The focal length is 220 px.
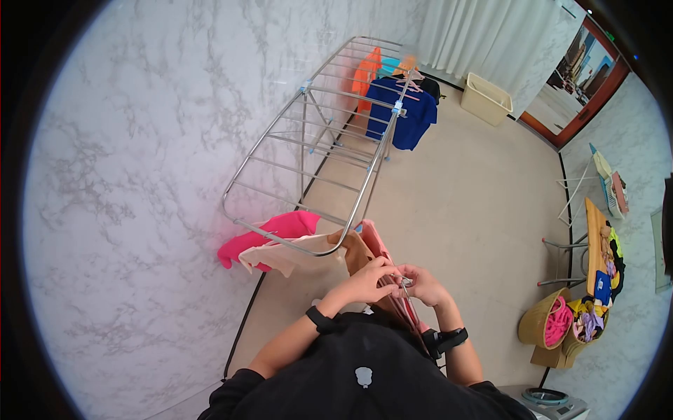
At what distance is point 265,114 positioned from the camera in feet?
2.524

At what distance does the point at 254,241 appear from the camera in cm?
70.8

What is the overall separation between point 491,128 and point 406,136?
4.814 feet

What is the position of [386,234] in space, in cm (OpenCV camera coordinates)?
(26.3, 6.2, 163.0)

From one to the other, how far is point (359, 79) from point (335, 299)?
1385 millimetres

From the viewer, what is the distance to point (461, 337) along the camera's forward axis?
361 mm

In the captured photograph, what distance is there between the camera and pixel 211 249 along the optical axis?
2.496ft

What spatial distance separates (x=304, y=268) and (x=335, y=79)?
1267 mm

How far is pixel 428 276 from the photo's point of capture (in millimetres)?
434

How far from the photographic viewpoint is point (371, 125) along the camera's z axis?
1.419 m

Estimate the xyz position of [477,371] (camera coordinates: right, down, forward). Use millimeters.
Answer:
(260, 301, 311)

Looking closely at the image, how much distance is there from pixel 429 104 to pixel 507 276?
62.69 inches

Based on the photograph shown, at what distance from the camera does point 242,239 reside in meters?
0.703

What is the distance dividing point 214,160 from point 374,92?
0.946 meters

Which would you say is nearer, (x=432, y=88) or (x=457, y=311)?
(x=457, y=311)

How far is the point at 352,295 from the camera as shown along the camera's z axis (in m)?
0.409

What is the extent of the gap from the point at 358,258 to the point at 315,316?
1.042 feet

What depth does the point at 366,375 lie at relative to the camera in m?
0.240

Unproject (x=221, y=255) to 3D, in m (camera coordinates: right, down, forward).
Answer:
(-0.520, 0.119, 0.750)
